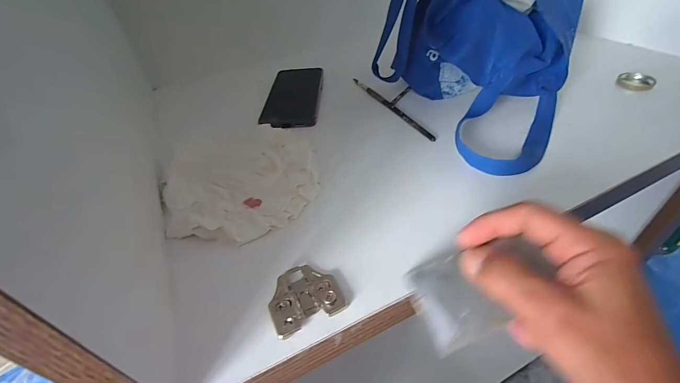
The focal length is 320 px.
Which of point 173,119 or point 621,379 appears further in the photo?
point 173,119

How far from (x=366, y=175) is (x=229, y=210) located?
147 millimetres

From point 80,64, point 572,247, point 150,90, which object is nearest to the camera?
point 572,247

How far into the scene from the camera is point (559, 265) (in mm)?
188

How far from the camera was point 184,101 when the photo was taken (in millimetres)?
617

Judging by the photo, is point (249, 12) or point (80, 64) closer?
point (80, 64)

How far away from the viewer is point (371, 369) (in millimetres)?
760

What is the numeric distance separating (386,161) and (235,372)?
0.25 meters

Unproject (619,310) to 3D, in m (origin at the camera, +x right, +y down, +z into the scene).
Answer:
(0.143, 0.061, 0.163)

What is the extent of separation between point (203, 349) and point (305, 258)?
3.83 inches

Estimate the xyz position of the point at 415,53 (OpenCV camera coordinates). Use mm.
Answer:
(97, -179, 414)

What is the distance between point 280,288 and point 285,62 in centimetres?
66.9

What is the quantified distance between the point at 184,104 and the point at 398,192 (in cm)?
48.6

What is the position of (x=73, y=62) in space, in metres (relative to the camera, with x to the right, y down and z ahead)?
(-0.341, -0.165, 0.409)

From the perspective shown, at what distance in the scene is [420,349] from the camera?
0.74 m

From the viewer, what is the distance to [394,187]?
344 mm

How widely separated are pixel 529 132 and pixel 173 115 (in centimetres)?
57.8

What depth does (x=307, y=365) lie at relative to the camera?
0.23 m

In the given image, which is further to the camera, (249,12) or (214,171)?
(249,12)

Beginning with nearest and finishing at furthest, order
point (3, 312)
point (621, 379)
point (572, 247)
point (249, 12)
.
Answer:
1. point (3, 312)
2. point (621, 379)
3. point (572, 247)
4. point (249, 12)

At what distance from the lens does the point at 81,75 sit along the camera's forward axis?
42.0 centimetres

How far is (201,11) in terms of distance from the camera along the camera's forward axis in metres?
0.66

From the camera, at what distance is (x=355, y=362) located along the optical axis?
30.46 inches
